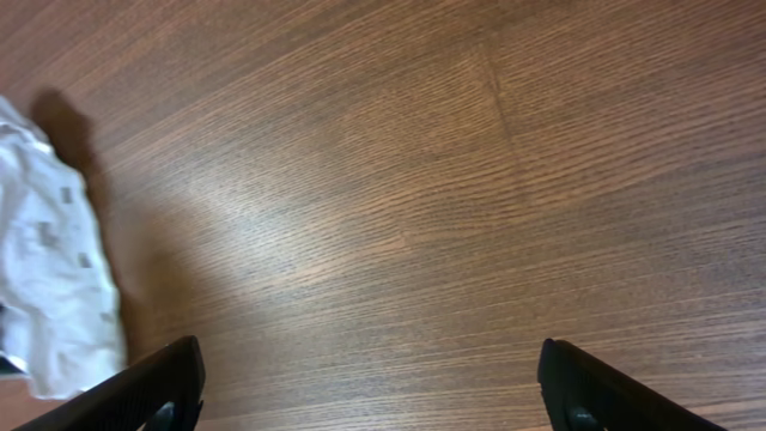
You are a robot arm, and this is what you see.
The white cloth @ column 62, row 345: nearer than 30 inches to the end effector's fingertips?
yes
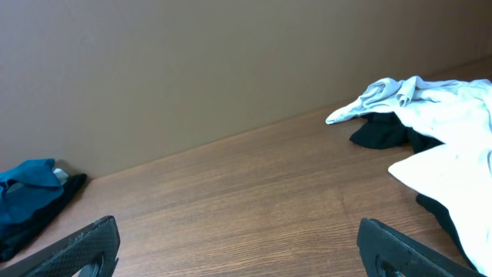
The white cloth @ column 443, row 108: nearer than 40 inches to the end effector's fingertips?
yes
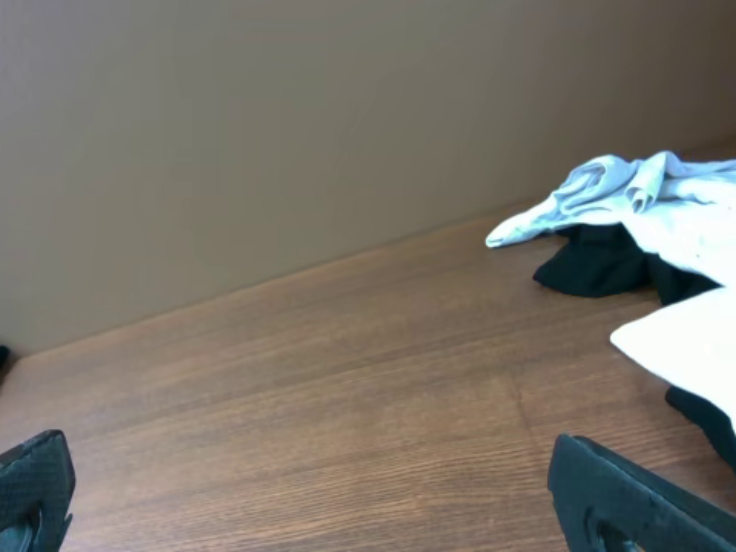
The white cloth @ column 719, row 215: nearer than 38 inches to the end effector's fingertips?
yes
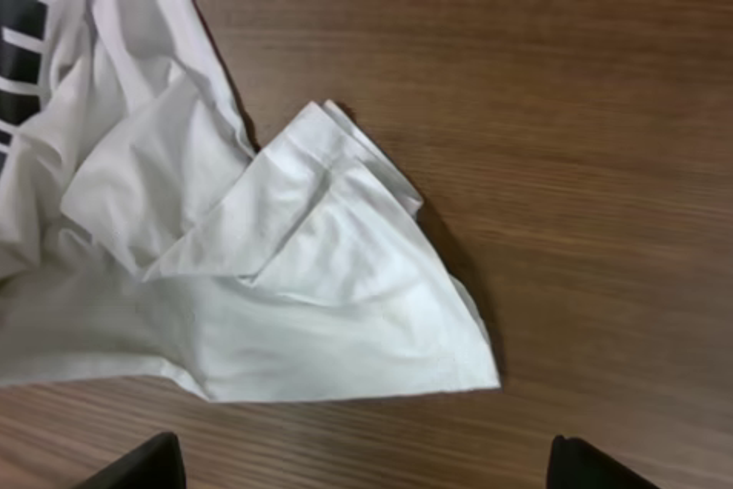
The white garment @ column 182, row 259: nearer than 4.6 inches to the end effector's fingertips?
no
